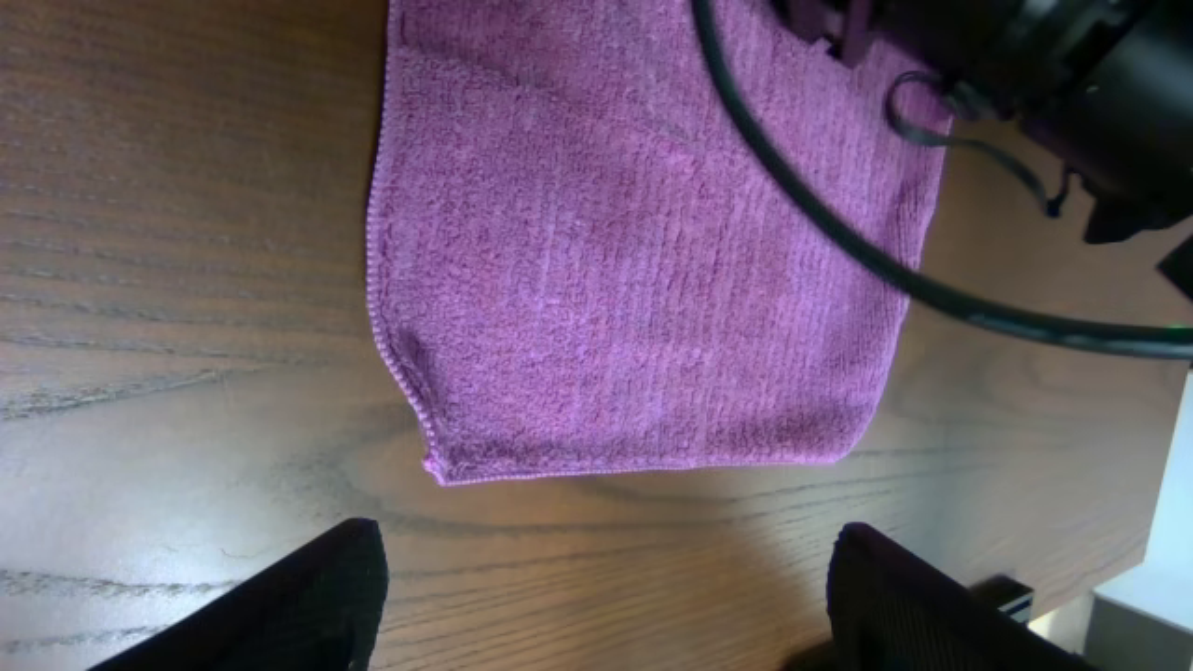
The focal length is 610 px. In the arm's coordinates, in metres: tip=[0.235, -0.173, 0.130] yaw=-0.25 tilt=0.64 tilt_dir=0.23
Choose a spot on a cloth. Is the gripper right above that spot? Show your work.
Cloth: pixel (630, 327)
Where the gripper would land: (375, 371)
Offset right in the image ≈ 0.108 m
Offset up in the image ≈ 0.007 m
Image right, in the arm's axes = (cos(yaw), sin(yaw)) = (cos(-0.25), sin(-0.25)) = (0.969, -0.247)
Image up, in the arm's axes = (-sin(yaw), cos(yaw)) = (0.247, 0.969)
Move = offset right × image right + offset up × image up = 0.108 × (0.969, -0.247) + 0.007 × (0.247, 0.969) = (0.106, -0.020) m
Target = tip + move = (0.235, -0.173) + (0.106, -0.020) = (0.341, -0.193) m
Length of the move = √(0.106² + (-0.020)²) = 0.108 m
Lined up (within 0.02 m)? 0.108 ≥ 0.02, so no
